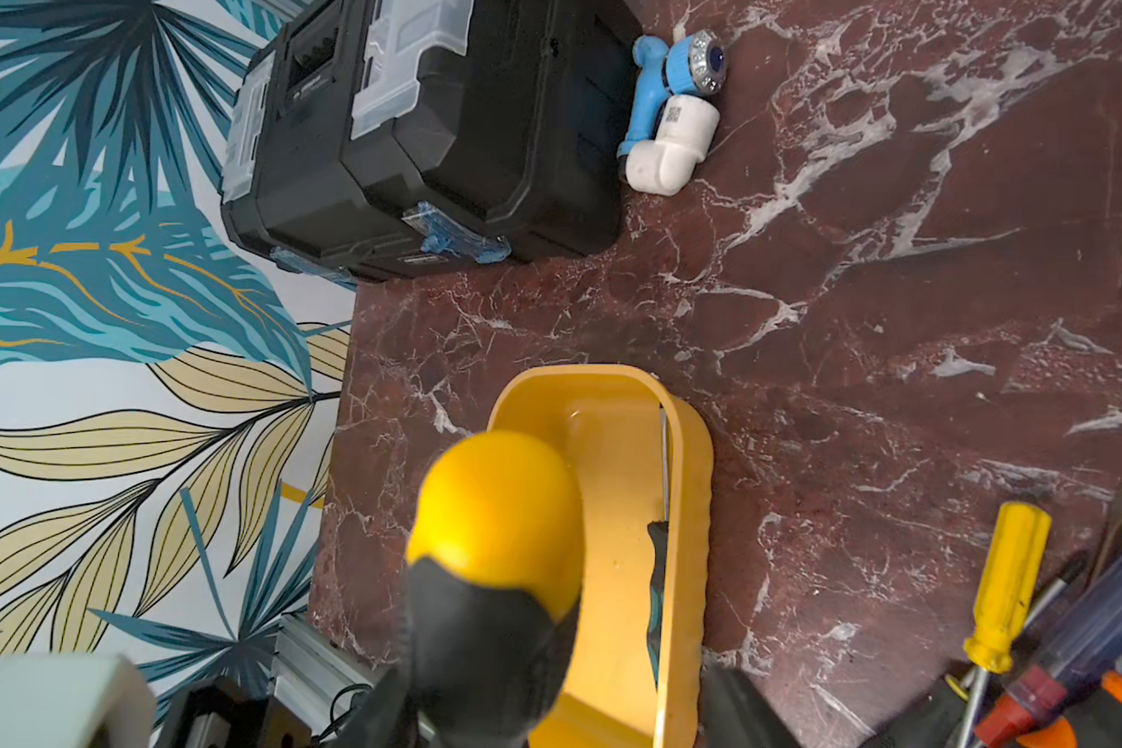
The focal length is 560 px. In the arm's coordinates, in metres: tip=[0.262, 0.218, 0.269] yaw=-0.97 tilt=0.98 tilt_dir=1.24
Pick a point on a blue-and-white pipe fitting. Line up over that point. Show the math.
Blue-and-white pipe fitting: pixel (668, 113)
Where the gripper would land: (904, 599)
Gap right in the picture: about -0.093 m
Gap up in the picture: about 0.288 m
Picture right, in the arm's axes = (cos(yaw), sin(yaw)) = (cos(-0.97), sin(-0.97)) = (0.565, -0.825)
Picture up, in the arm's axes = (-sin(yaw), cos(yaw)) = (0.825, 0.565)
Move = gap right * picture right + gap up * picture up = -0.093 * (0.565, -0.825) + 0.288 * (0.825, 0.565) = (0.185, 0.239) m
Goal = tip + move = (0.262, 0.218) + (0.185, 0.239) = (0.447, 0.457) m
Distance to move = sqrt(0.185^2 + 0.239^2) = 0.302 m
Lined up to begin with (within 0.02 m)? 0.302 >= 0.02, so no
